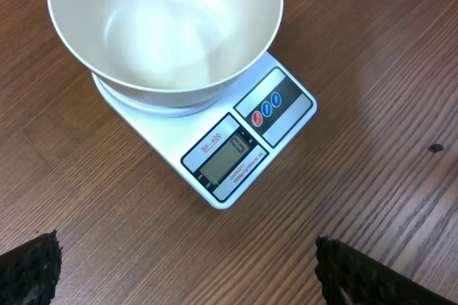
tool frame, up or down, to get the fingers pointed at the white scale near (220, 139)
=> down
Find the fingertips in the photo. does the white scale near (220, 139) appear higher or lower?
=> higher
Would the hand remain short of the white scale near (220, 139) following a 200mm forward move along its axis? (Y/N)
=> N
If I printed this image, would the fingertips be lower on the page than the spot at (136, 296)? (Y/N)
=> N
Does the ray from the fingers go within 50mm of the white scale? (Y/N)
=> Y
